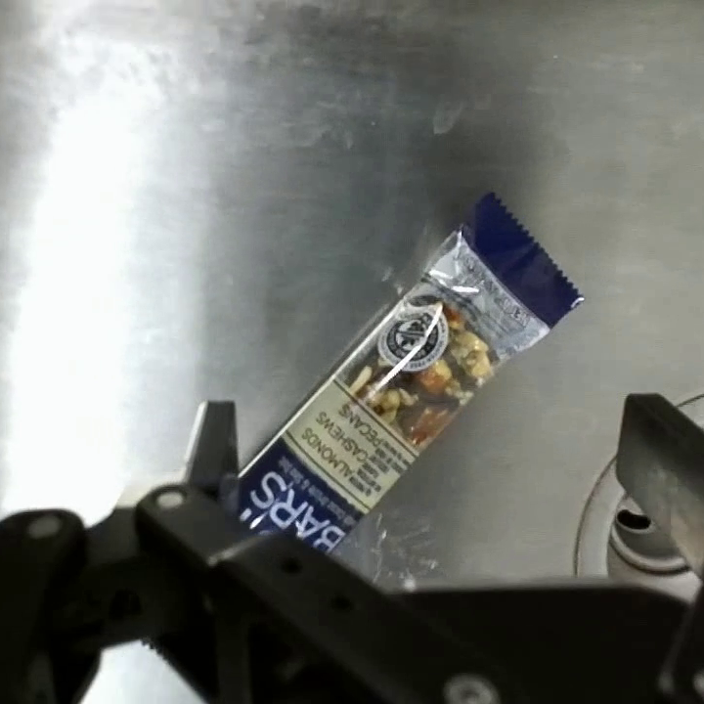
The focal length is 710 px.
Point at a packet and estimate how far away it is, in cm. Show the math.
Position in the image: (494, 294)
Opposite edges: (356, 346), (441, 432)
Size in pixels = √((441 − 356)² + (432 − 346)²) = 121 px
Real size ≈ 3.5 cm
Depth = focal length × real size ÷ size in pixels = 710 × 3.5 ÷ 121 = 20.5 cm
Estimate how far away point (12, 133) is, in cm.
19.3
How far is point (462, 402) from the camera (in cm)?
20.7
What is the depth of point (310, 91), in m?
0.201
